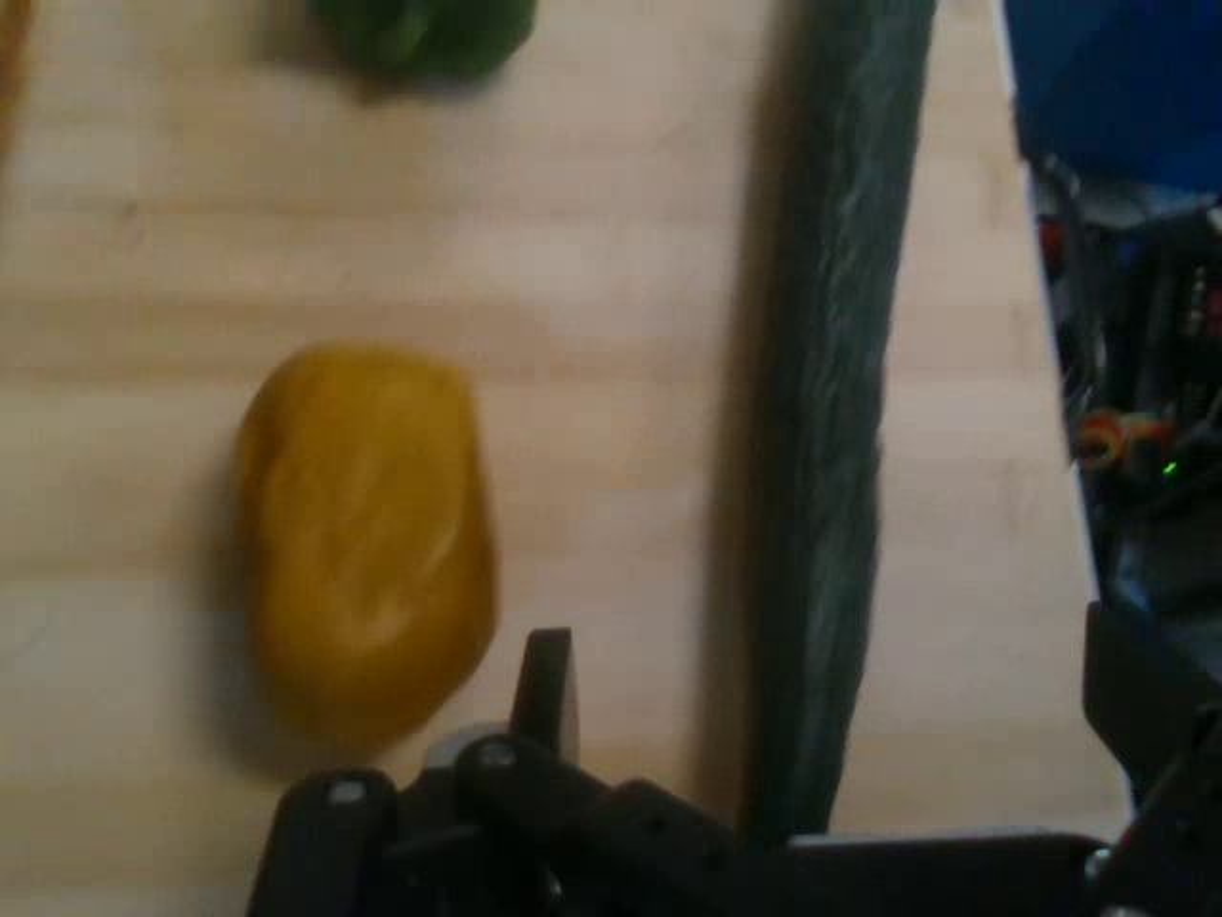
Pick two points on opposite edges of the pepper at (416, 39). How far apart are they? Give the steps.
True size: about 5.4 cm
Edge pixels: (333, 39), (526, 39)
Size in the image = 526 - 333 = 193 px
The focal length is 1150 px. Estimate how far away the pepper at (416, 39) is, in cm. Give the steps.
Distance from the camera = focal length * true size / size in the image = 1150 * 5.4 / 193 = 32.2 cm
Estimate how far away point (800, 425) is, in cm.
30.4
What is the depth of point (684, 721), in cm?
29.6
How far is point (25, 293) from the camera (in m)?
0.30
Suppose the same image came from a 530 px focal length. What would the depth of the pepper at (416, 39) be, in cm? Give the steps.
Distance from the camera = focal length * true size / size in the image = 530 * 5.4 / 193 = 14.8 cm
